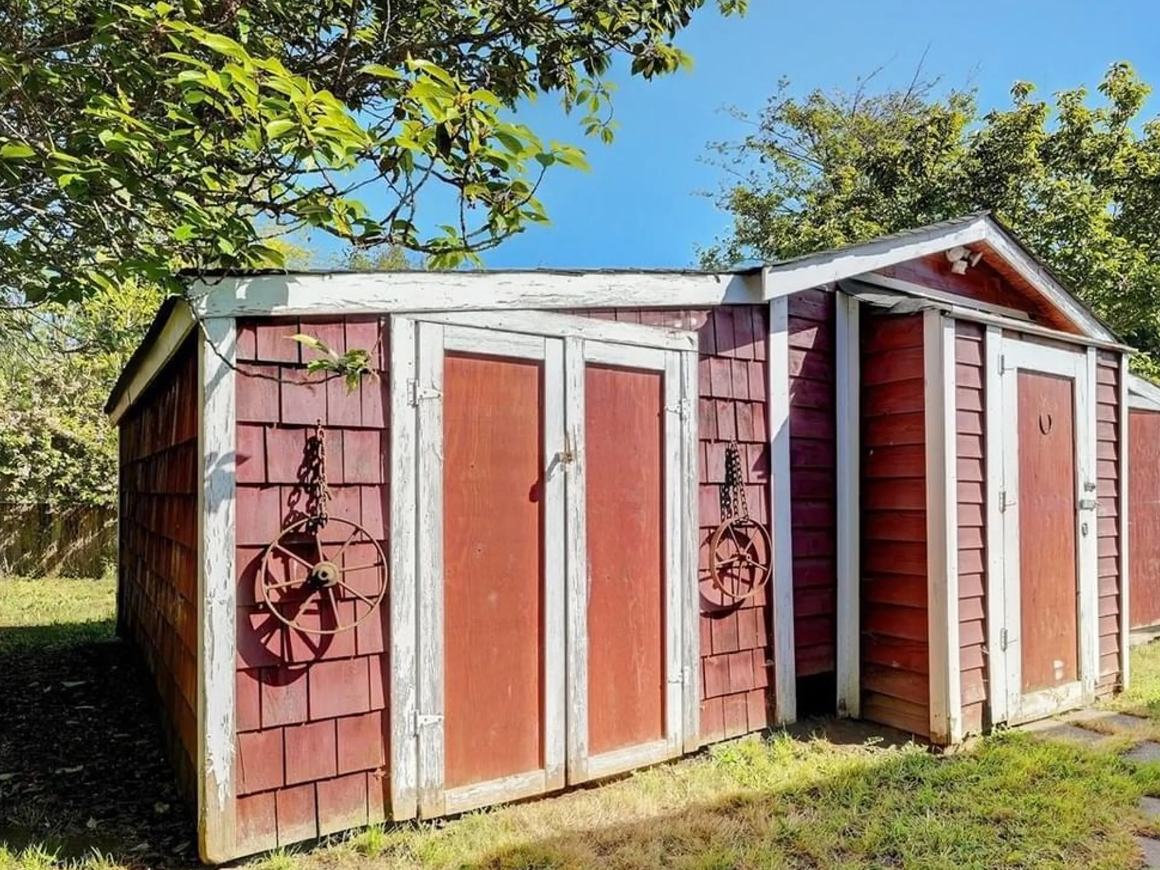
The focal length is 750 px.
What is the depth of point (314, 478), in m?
2.680
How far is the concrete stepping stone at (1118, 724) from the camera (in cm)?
414.1
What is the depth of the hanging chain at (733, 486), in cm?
375.8
